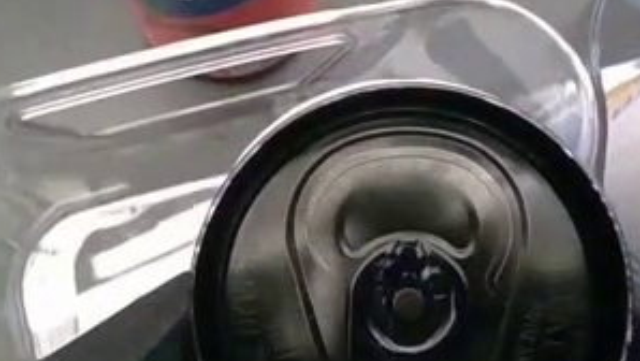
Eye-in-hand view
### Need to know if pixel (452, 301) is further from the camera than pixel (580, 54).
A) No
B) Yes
A

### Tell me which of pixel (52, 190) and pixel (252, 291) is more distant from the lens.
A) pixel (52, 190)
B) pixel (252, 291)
A

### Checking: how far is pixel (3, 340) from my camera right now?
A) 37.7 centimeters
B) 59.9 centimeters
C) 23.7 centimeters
C

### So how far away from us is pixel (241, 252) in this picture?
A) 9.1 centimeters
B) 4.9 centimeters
A

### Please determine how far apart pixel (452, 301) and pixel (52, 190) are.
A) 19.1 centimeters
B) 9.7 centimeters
A

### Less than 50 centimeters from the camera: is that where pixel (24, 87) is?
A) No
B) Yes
B

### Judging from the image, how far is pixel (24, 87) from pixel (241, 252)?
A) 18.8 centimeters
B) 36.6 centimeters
A

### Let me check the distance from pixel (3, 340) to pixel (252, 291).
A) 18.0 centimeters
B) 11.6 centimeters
A

